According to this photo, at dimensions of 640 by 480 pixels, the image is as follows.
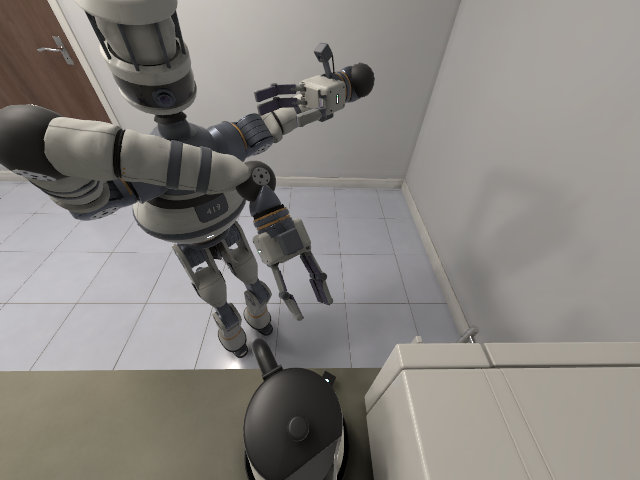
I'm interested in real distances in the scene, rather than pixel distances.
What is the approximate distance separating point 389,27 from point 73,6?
74.56 inches

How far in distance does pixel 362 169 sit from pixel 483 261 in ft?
4.439

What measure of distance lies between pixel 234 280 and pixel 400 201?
1.572m

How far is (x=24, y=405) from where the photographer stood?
49.4 centimetres

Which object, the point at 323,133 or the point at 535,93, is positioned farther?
the point at 323,133

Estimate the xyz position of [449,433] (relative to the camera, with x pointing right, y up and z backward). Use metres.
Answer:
(0.131, -0.196, -0.266)

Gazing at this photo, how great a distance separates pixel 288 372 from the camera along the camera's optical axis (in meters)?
0.347

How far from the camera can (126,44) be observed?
16.77 inches

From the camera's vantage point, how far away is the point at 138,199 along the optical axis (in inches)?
24.66

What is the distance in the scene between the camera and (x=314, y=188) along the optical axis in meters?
2.464

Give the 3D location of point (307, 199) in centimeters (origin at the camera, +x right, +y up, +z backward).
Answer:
(-11.2, 36.2, -234.4)

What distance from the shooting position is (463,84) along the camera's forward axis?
5.017ft

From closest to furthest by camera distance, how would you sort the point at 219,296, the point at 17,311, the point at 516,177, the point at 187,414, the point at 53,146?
the point at 53,146 → the point at 187,414 → the point at 219,296 → the point at 516,177 → the point at 17,311

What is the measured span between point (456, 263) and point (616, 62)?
105.1 centimetres

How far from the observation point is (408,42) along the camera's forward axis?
5.588 ft

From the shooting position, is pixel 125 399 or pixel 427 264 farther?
pixel 427 264

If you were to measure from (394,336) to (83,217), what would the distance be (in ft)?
4.752

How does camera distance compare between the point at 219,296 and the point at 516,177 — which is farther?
the point at 516,177

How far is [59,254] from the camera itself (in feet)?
5.947

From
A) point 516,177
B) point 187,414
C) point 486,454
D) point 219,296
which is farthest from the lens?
point 516,177

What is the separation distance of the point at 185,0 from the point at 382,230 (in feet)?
6.350

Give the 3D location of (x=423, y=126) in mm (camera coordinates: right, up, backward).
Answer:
(815, 894, -2064)

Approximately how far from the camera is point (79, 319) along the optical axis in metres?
1.495
